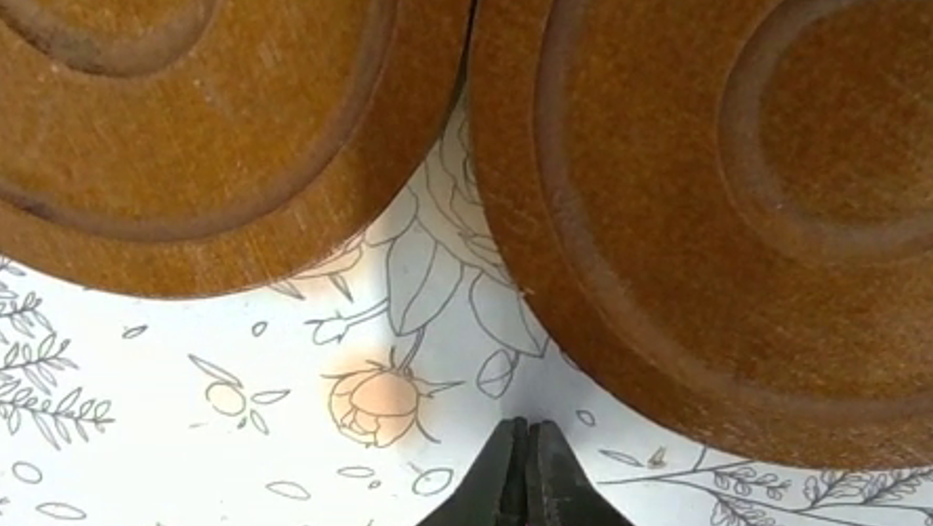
Determine whether the gripper is lined up with the wooden coaster located at 835,106 to a tolerance of 4 centimeters. (yes/no) Answer: no
